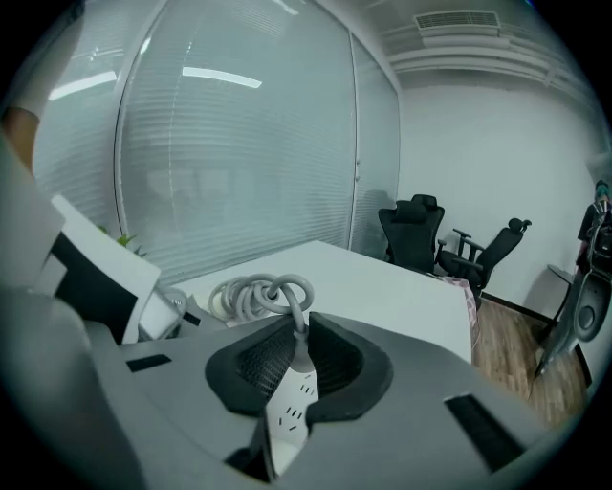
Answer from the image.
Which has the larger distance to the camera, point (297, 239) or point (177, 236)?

Point (297, 239).

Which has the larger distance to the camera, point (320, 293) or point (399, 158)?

Point (399, 158).

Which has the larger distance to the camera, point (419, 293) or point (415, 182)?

Point (415, 182).

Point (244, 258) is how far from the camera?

50.4 cm.

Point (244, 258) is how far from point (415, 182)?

209.4 cm.

